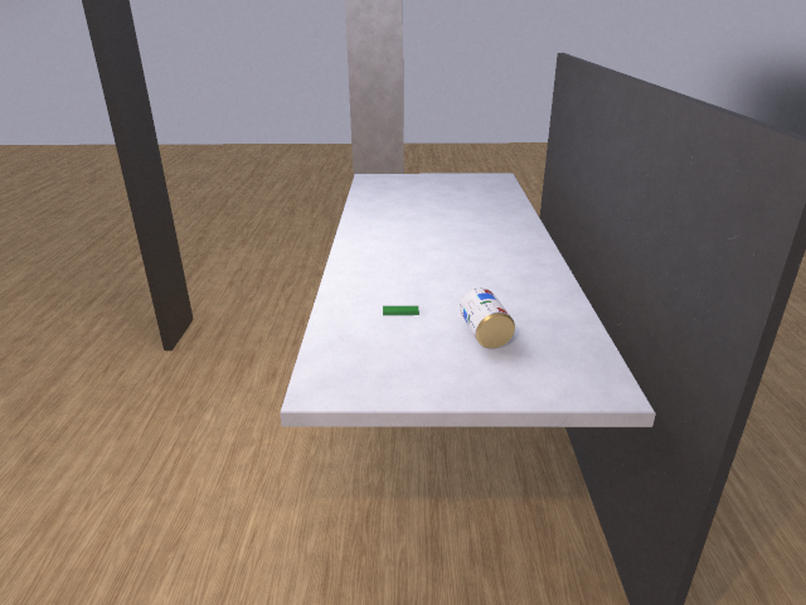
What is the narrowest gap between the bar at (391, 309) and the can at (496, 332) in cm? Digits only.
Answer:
8.7
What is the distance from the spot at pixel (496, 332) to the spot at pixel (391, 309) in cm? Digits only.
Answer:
23.8
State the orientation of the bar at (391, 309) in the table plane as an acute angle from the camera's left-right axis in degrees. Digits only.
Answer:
0
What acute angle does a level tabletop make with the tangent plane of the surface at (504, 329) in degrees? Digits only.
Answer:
90
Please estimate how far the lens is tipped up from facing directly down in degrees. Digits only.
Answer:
62
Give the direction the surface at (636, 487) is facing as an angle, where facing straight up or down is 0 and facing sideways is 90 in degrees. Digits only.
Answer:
90
